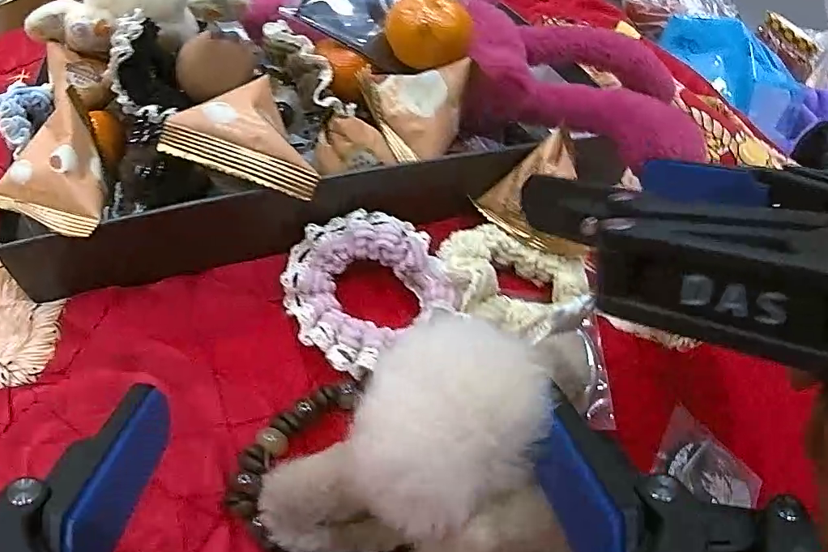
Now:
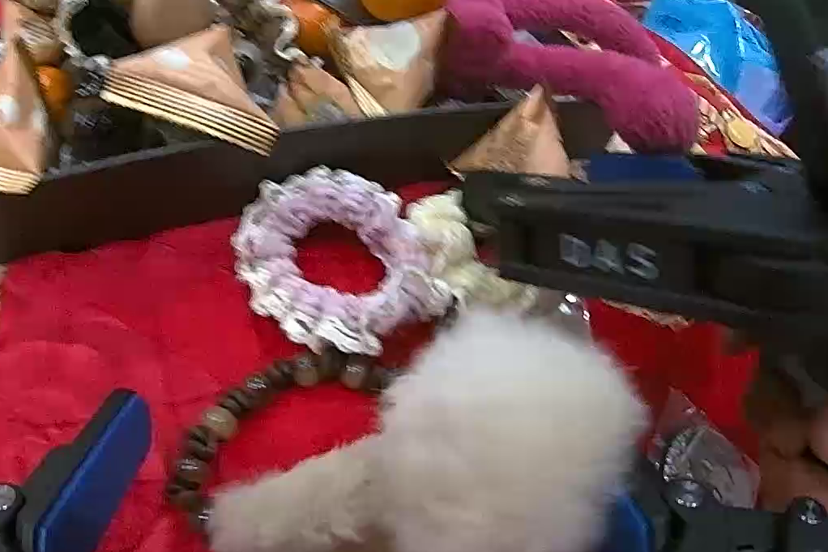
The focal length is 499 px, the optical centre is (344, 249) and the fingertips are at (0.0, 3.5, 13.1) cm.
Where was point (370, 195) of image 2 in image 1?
[403, 235]
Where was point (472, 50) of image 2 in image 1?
[495, 96]
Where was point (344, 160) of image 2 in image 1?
[379, 202]
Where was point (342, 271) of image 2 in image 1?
[379, 305]
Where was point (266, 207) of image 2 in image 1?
[309, 247]
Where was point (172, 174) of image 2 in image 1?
[222, 218]
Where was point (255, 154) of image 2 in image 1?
[298, 200]
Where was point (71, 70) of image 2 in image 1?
[121, 117]
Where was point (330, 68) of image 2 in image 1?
[364, 114]
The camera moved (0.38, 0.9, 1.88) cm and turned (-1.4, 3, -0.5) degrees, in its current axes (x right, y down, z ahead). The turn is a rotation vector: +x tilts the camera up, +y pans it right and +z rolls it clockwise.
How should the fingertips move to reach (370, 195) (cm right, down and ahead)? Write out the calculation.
Match in image 1: (403, 235)
Lens distortion: small
With the camera's turn undone = (403, 235) rotated by (1.4, -3, 0.5) degrees = (377, 223)
Parallax in y = 223 - 195 = 28 px
Pixels from centre = 223 - 249 = -26 px
Depth = (focal length * move down - pixels from centre * move ahead) / parallax = (499 * 0.9 - (-26) * 1.88) / 28 = (449.1 - (-48.88)) / 28 = 497.98 / 28 = 17.8 cm
Right of the camera = (x - centre x) * depth / focal length = (370 - 344) * 17.8 / 499 = 0.9 cm
Down from the camera = (y - centre y) * depth / focal length = (195 - 249) * 17.8 / 499 = -1.9 cm
Offset = (right, down, depth) - fingertips = (0.9, -1.9, 17.8) - (0.0, 3.5, 13.1) = (0.9, -5.4, 4.7) cm
Would the fingertips close on that exact spot? no
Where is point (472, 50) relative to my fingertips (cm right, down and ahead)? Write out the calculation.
Match in image 1: (495, 96)
Lens distortion: too large to triangulate
Estimated depth ~ 18.8 cm
Right of the camera ~ 5.3 cm
Down from the camera ~ -8.2 cm
Offset = (right, down, depth) - fingertips = (5.3, -8.2, 18.8) - (0.0, 3.5, 13.1) = (5.3, -11.7, 5.7) cm
Would the fingertips close on that exact spot? no
